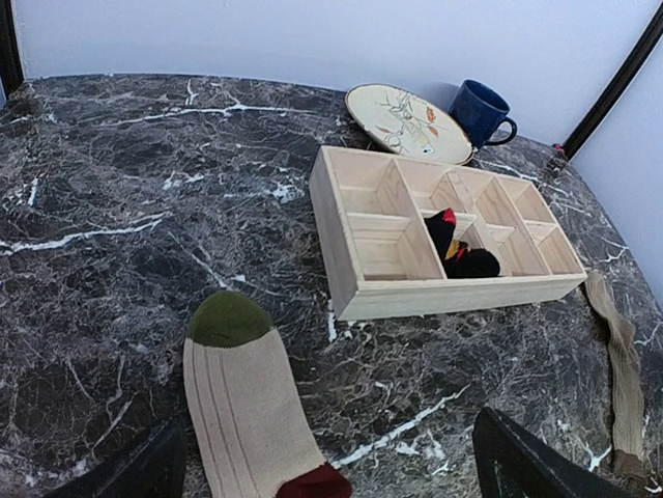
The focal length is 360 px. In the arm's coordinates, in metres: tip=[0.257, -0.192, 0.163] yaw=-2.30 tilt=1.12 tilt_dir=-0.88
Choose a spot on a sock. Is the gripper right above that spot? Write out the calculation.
Sock: at (259, 448)
Going straight down, the gripper lands at: (264, 468)
Offset right in the picture: about -0.004 m
Offset up in the picture: about 0.013 m
Picture right, in the arm's axes = (cos(yaw), sin(yaw)) = (cos(-2.30), sin(-2.30)) = (-0.666, -0.746)
Picture up, in the arm's axes = (-sin(yaw), cos(yaw)) = (0.746, -0.666)
Move = offset right * picture right + offset up * picture up = -0.004 * (-0.666, -0.746) + 0.013 * (0.746, -0.666) = (0.012, -0.006) m
Target = tip + move = (0.257, -0.192) + (0.012, -0.006) = (0.269, -0.198) m
Distance to move = sqrt(0.012^2 + (-0.006)^2) = 0.013 m
Lined up (within 0.02 m)? 0.013 < 0.02, so yes
